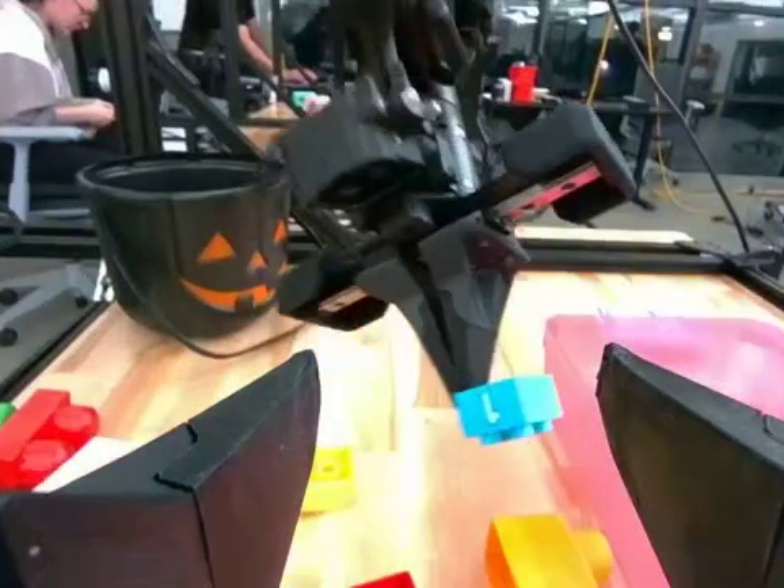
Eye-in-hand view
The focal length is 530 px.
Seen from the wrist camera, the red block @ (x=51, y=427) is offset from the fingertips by 230 mm left.
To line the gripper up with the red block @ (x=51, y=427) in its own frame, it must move 131 mm down.
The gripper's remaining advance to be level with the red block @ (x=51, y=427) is 165 mm.
